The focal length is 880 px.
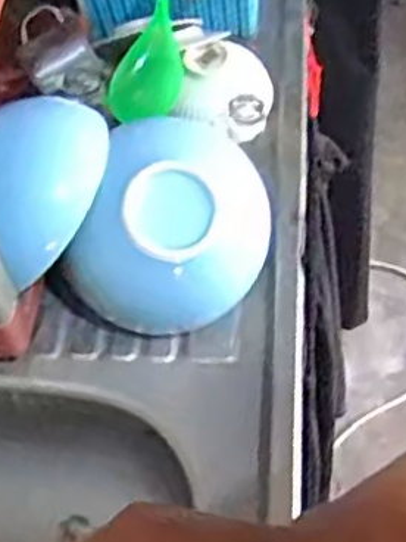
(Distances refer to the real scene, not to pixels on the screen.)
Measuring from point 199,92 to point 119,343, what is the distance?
24.0 cm

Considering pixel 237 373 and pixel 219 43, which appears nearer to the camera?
pixel 237 373

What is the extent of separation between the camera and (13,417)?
74.2cm

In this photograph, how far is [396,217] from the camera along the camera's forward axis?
5.779ft

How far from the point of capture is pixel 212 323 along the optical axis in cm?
72.7

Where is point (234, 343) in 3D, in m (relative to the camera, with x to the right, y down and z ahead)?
(0.027, 0.059, 0.725)

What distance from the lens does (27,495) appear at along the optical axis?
775 mm

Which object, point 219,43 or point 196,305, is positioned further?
point 219,43

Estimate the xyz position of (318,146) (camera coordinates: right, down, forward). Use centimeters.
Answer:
(12.0, -12.9, 90.6)

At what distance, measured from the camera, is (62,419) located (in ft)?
2.41

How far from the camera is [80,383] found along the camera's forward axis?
0.72 meters

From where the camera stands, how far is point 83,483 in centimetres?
76.6

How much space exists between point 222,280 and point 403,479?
1.222 ft

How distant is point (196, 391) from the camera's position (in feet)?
2.34

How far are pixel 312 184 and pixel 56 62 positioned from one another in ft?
0.92

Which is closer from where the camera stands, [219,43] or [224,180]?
[224,180]

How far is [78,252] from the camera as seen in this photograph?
2.436 feet

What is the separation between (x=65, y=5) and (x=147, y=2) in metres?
0.08

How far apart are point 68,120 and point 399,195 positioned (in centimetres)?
118.4

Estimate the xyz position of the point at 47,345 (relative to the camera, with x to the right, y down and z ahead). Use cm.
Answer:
(-12.4, 5.9, 73.5)

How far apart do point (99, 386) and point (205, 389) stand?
83mm
